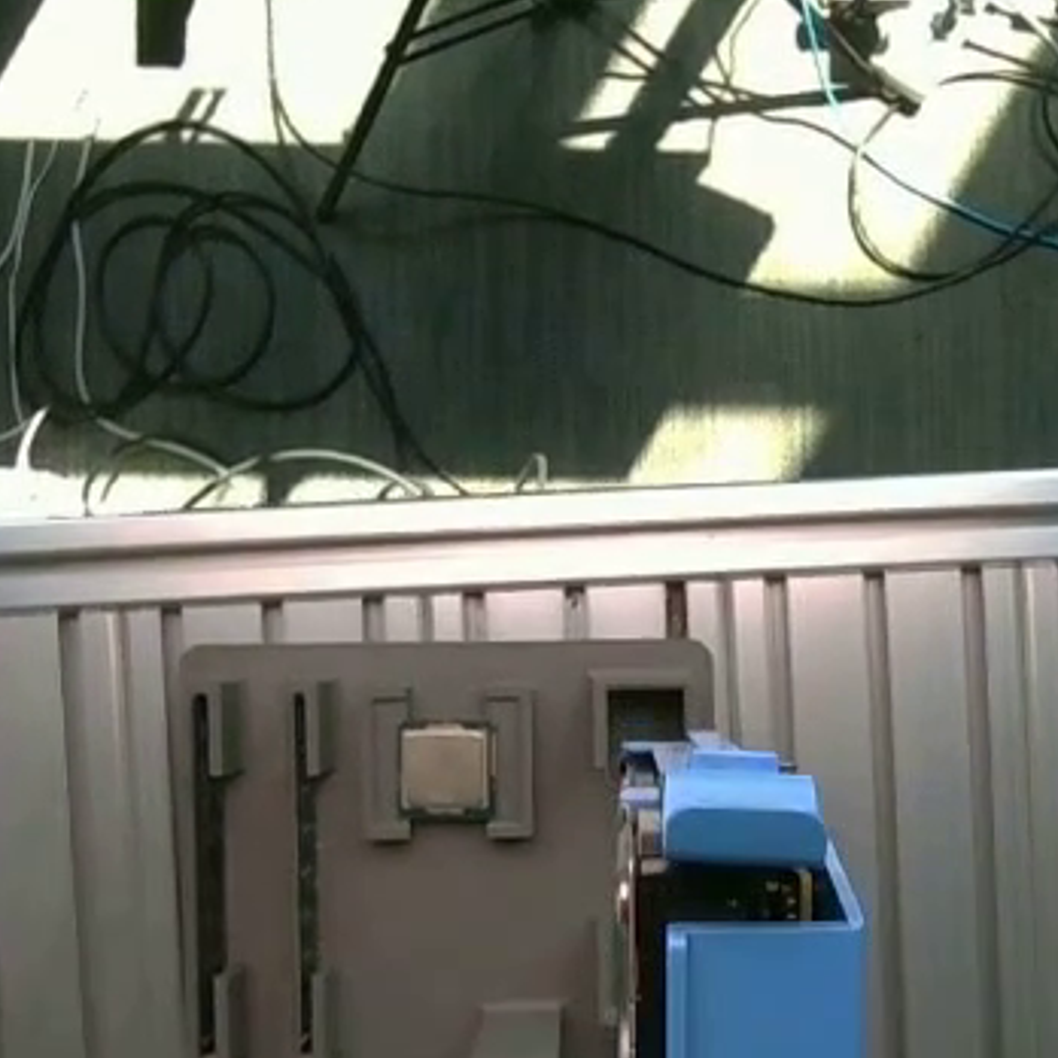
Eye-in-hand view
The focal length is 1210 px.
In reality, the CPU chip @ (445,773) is 0.034 metres wide.
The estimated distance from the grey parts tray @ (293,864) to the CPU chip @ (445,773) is 0.065 metres.
